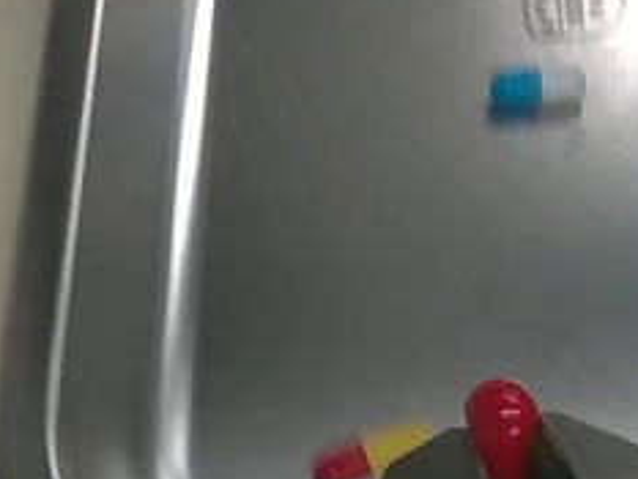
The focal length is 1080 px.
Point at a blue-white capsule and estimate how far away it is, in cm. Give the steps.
Location: (524, 91)
Edges: (491, 93), (584, 93)
Apparent size = 584 - 491 = 93 px
Actual size ≈ 2.0 cm
Distance = focal length × actual size / apparent size = 1080 × 2.0 / 93 = 23.2 cm
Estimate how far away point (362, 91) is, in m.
0.23
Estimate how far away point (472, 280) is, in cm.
21.4
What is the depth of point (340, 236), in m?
0.22
